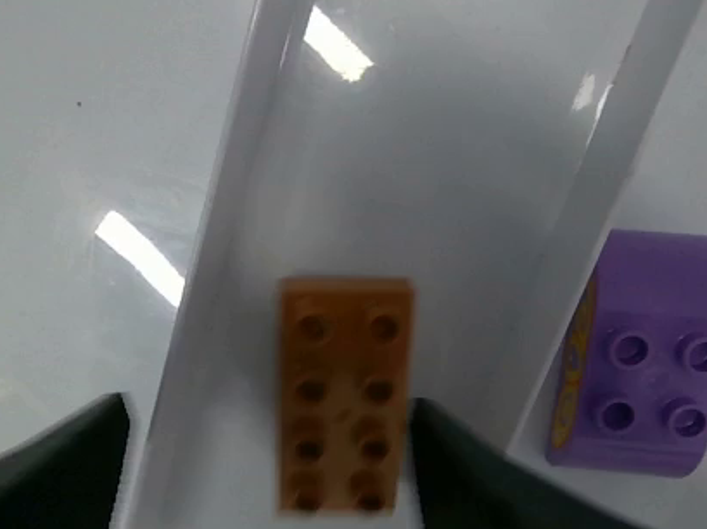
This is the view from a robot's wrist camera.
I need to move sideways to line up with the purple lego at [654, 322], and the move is 9 centimetres to the right.
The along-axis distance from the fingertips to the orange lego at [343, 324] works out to 2 centimetres.
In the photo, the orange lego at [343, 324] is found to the right of the gripper.
